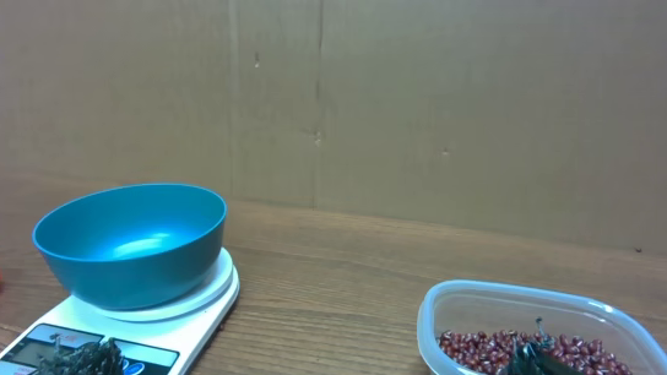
Is less or more of the scale @ [162, 335] found on the photo's left half than on its right half?
Answer:
more
Sweeping sideways from the photo's centre, which direction gets you to the bowl @ [126, 243] before you hit the edge, right or left?
Answer:
left
